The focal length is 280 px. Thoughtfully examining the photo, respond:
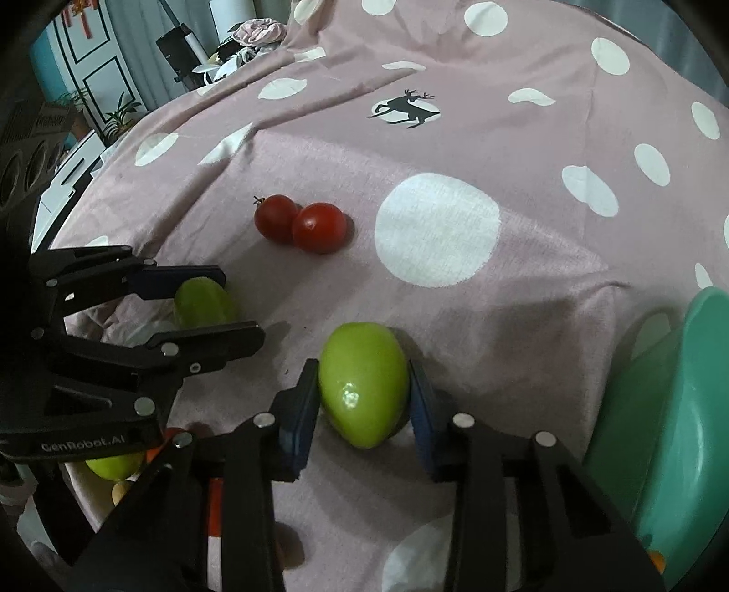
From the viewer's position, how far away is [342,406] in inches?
3.75

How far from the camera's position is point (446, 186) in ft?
0.47

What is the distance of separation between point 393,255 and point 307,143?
0.10m

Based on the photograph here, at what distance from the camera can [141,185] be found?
0.726 feet

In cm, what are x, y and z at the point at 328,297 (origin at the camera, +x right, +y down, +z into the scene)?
(-2.0, 0.0, 14.9)

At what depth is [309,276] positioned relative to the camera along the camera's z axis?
0.16 meters

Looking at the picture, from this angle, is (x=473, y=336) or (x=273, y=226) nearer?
(x=473, y=336)

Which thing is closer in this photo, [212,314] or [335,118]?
[212,314]

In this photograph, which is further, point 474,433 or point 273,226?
point 273,226

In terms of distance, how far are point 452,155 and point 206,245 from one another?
0.20 m

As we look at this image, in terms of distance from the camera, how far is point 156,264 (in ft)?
0.40

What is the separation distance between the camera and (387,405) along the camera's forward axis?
96 millimetres

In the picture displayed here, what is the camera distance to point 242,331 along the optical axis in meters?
0.11

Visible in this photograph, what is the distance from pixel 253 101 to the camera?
27.8cm

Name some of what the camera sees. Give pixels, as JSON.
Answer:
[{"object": "green bowl", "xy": [684, 410]}, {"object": "green fruit", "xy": [114, 464]}]

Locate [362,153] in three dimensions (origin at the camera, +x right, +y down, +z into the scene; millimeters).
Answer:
(-2, -92, 161)

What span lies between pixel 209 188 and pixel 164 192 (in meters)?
0.09

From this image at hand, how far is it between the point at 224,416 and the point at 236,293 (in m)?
0.07
